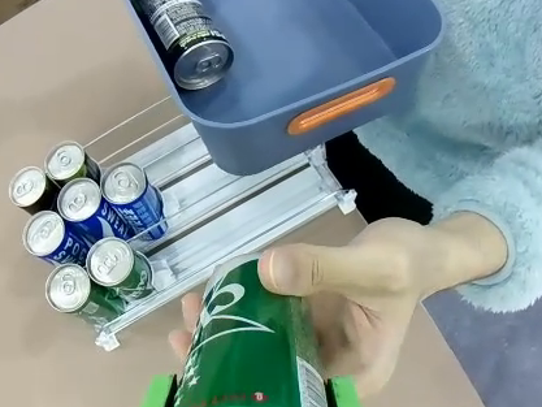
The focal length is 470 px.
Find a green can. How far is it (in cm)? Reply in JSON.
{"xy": [117, 267], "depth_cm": 46.9}
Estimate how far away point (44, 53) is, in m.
0.715
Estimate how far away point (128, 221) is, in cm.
53.3
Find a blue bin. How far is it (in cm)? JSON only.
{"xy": [330, 31], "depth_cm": 37.8}
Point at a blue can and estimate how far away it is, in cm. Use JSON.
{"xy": [134, 198], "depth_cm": 48.7}
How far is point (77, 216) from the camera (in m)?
0.484
